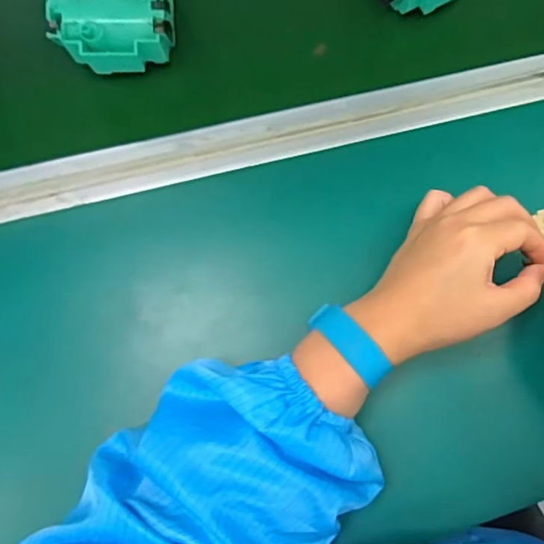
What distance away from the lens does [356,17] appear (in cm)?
44.0

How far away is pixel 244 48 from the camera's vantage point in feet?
1.453

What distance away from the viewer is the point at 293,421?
0.297 metres

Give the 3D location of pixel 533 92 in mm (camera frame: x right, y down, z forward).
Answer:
(212, -143, 408)

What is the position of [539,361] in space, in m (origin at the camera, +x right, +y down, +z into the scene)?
(0.213, 0.072, 0.380)

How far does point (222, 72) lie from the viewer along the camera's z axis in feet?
1.456

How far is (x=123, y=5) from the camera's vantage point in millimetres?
417

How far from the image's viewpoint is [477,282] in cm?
30.7

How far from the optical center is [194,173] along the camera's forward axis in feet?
1.376

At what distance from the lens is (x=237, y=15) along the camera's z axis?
444 millimetres

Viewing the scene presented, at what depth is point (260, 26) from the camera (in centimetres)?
44.2
